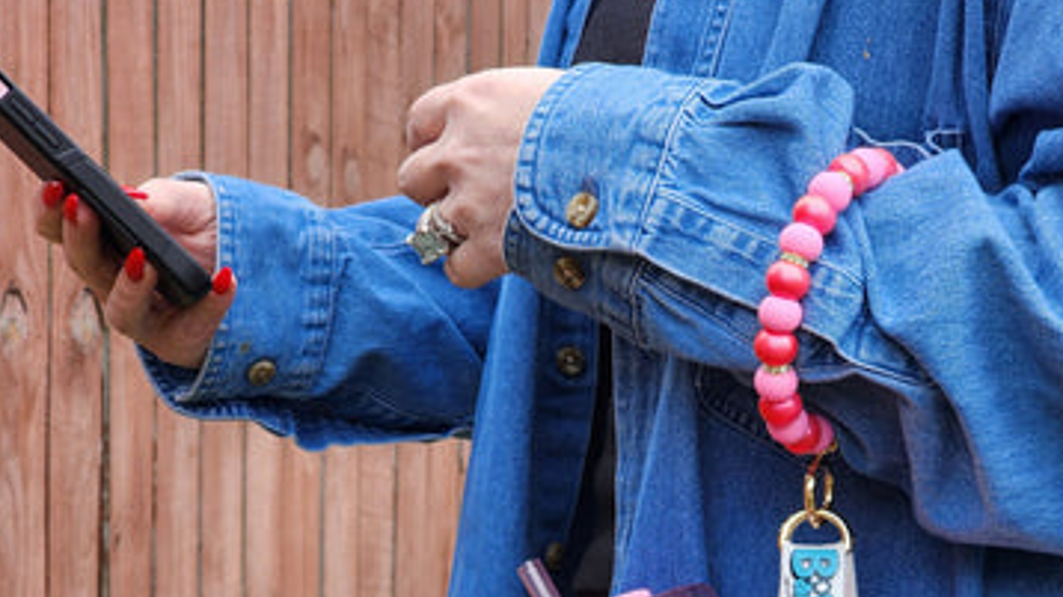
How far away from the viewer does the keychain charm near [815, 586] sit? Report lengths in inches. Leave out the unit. 42.0
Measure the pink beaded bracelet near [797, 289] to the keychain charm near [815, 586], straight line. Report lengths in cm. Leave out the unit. 10.9
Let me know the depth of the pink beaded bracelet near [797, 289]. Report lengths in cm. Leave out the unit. 104.1
